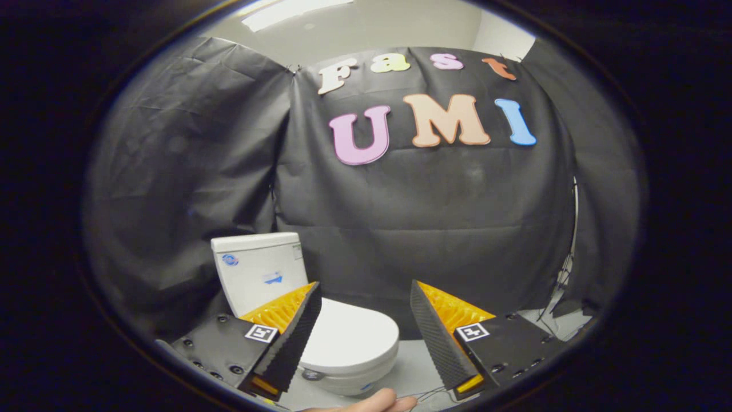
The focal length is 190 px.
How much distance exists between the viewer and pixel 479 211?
2.012ft

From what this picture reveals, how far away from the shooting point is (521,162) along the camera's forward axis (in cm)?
55.0

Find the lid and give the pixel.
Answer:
[351,337]

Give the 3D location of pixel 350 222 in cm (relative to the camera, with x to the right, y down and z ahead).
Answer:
(-8.7, 4.4, 77.6)

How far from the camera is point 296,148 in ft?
2.713

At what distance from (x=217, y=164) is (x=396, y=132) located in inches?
31.31

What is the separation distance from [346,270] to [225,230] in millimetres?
572

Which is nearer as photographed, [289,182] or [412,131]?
[412,131]

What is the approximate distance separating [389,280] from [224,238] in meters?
0.649

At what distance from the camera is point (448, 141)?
0.632 meters

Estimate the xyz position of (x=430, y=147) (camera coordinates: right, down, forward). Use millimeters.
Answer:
(229, -294, 657)

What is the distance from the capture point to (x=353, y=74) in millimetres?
726

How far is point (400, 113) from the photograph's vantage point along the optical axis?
0.677m

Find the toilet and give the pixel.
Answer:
(320, 320)

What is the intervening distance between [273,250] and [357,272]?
0.372 meters

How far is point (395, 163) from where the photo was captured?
0.704m

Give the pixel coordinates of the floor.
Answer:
(412,372)

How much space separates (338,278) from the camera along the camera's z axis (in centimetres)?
80.3
